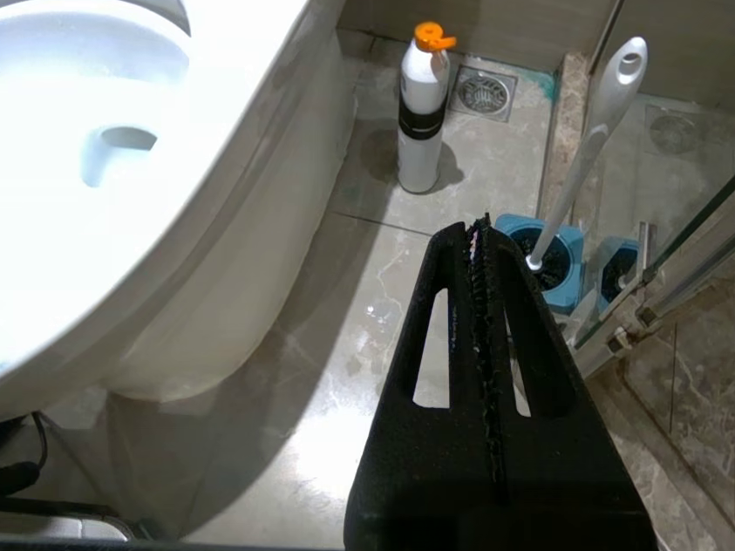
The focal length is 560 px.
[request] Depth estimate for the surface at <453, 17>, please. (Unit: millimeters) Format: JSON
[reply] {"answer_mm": 856}
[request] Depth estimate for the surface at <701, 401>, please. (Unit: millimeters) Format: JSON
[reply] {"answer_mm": 645}
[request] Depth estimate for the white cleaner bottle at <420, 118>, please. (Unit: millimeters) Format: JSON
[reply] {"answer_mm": 669}
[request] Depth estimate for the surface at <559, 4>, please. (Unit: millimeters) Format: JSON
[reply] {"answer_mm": 785}
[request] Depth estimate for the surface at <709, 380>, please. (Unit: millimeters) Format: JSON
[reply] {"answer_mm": 658}
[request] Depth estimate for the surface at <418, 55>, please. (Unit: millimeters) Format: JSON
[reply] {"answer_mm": 610}
